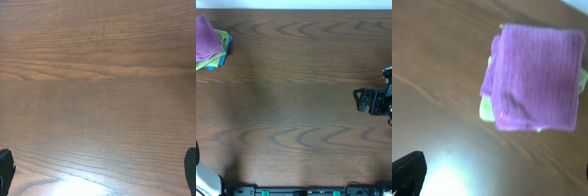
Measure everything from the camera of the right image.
Horizontally speaking, is the purple cloth seen at (539, 77) right of the tool tip? True or false?
=> true
find the forward offset of the purple cloth seen at (539, 77) from the fingertips along the gripper's pointing direction
=> around 7.6in
